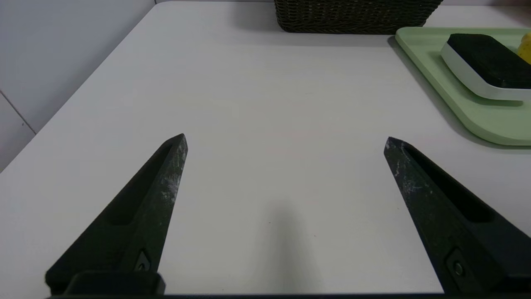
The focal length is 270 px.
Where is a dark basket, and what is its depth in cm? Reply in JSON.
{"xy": [358, 17], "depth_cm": 40.9}
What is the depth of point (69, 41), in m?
0.32
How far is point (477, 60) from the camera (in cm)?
30.7
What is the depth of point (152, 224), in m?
0.08
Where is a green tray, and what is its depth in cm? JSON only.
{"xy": [496, 119], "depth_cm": 27.5}
